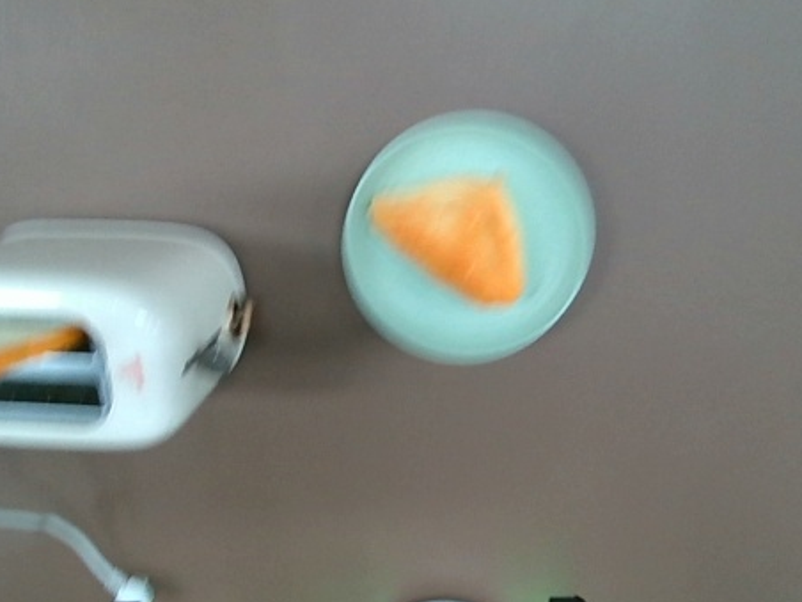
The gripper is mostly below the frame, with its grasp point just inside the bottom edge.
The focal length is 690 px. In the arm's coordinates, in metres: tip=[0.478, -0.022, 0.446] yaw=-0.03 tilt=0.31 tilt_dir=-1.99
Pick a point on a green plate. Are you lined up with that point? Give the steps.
Green plate: at (417, 313)
Where the gripper would land: (447, 216)
Error right in the image ≈ -0.026 m
Error up in the image ≈ -0.090 m
Image right, in the arm's axes = (cos(yaw), sin(yaw)) = (cos(-0.03), sin(-0.03)) = (1.000, -0.030)
Image up, in the arm's axes = (-sin(yaw), cos(yaw)) = (0.030, 1.000)
Move = error right * image right + error up * image up = -0.026 * (1.000, -0.030) + (-0.090) * (0.030, 1.000) = (-0.029, -0.089) m
Target = tip + move = (0.478, -0.022) + (-0.029, -0.089) = (0.449, -0.111) m
Distance to move = sqrt((-0.029)^2 + (-0.089)^2) = 0.094 m
Lined up (within 0.02 m)? 0.094 >= 0.02, so no
